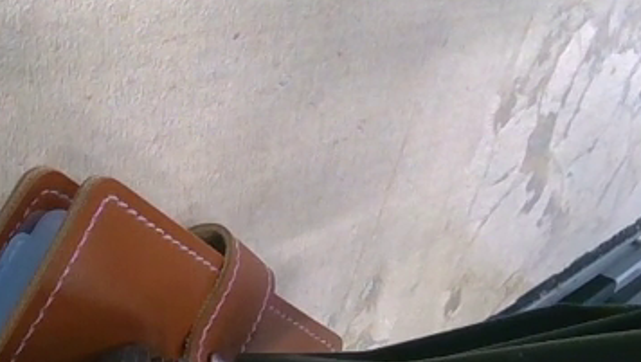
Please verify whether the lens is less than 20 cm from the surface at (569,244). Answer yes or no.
no
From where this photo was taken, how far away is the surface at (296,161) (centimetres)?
approximately 20.6 cm
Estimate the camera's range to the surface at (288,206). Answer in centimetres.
approximately 21.0 cm
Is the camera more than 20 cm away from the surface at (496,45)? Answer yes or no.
yes
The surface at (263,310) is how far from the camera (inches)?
approximately 6.8 in
